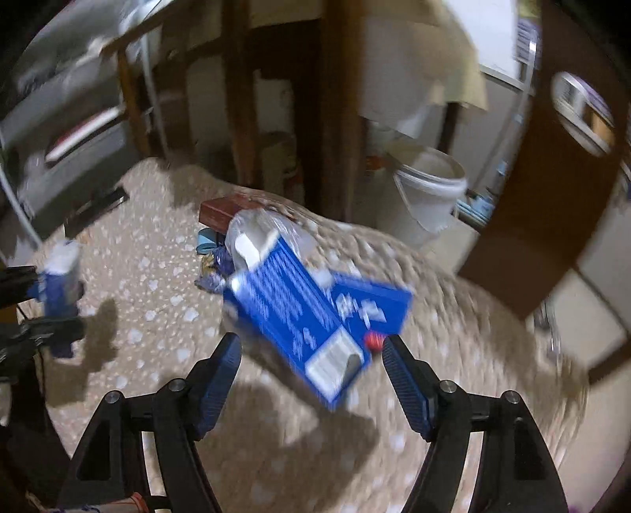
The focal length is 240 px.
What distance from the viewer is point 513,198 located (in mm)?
121

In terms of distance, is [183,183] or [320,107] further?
[183,183]

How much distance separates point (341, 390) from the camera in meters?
0.128

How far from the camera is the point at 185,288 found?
21.4 cm

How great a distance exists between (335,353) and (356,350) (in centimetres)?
1.6

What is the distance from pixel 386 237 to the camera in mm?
216

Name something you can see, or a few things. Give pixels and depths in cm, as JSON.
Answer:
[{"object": "blue carton", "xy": [299, 311], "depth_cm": 13.3}]

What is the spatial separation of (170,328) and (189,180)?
233 millimetres

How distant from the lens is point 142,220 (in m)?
0.289

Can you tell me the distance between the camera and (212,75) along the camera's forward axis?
0.753 ft

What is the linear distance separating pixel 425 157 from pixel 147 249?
0.889 meters

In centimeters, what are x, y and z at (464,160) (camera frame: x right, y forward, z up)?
(82.5, 100.9, 60.1)

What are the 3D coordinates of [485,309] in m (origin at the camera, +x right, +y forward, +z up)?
(0.159, 0.177, -0.034)

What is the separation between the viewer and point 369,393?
0.527 ft

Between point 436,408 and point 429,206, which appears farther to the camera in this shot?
point 429,206

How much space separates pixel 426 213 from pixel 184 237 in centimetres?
69.1

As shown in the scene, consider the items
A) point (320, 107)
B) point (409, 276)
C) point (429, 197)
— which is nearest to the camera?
point (320, 107)

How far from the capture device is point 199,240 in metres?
0.239
